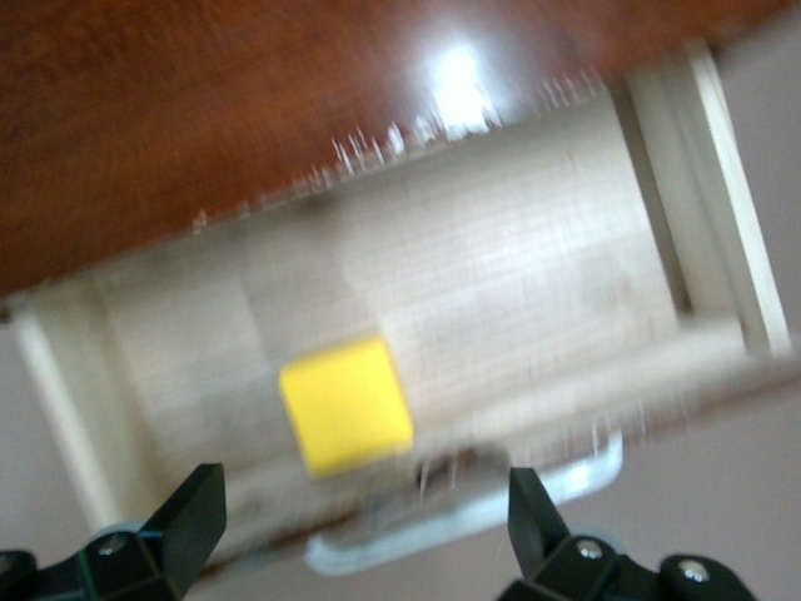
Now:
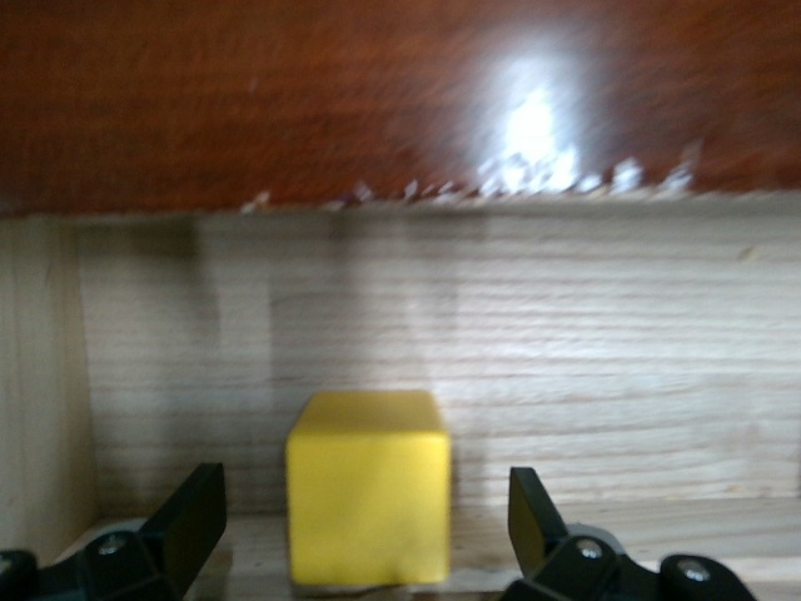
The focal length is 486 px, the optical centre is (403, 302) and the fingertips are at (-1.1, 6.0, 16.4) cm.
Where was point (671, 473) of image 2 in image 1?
[578, 344]
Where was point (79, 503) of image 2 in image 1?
[155, 485]
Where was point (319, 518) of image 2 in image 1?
[318, 430]
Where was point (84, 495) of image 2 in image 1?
[158, 478]
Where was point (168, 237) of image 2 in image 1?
[164, 276]
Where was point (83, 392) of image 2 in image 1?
[140, 403]
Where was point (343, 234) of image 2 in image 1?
[280, 234]
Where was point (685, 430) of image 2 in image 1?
[577, 306]
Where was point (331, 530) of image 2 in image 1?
[327, 433]
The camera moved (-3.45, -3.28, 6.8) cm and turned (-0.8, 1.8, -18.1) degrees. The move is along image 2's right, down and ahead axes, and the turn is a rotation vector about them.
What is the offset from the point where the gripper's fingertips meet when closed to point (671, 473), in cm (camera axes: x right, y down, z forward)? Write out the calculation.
In image 1: (578, 344)
Lens distortion: small
Without the rotation = (578, 344) rotated by (0.8, -1.8, 18.1) degrees = (541, 386)
Parallax in x = 541 - 671 = -130 px
Pixels from centre = 541 - 403 = 138 px
Depth = (focal length * move right - pixels from centre * move ahead) / parallax = (486 * (-3.45) - 138 * 6.8) / (-130) = (-1676.7 - 938.4) / (-130) = -2615.1 / (-130) = 20.1 cm
Right of the camera ≈ 11.2 cm
Down from the camera ≈ 7.2 cm
Offset = (right, down, depth) - fingertips = (11.2, 7.2, 20.1) - (-1.1, 6.0, 16.4) = (12.3, 1.2, 3.7) cm
Between the fingers? no
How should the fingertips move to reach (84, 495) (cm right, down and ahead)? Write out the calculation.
In image 1: (158, 478)
Lens distortion: small
Without the rotation = (158, 478) rotated by (0.8, -1.8, 18.1) degrees = (97, 385)
Parallax in y = 385 - 495 = -110 px
Pixels from centre = 385 - 302 = 83 px
Depth = (focal length * move down - pixels from centre * move ahead) / parallax = (486 * (-3.28) - 83 * 6.8) / (-110) = (-1594.08 - 564.4) / (-110) = -2158.48 / (-110) = 19.6 cm
Right of the camera ≈ -13.1 cm
Down from the camera ≈ 7.8 cm
Offset = (right, down, depth) - fingertips = (-13.1, 7.8, 19.6) - (-1.1, 6.0, 16.4) = (-12.0, 1.8, 3.2) cm
Between the fingers? no
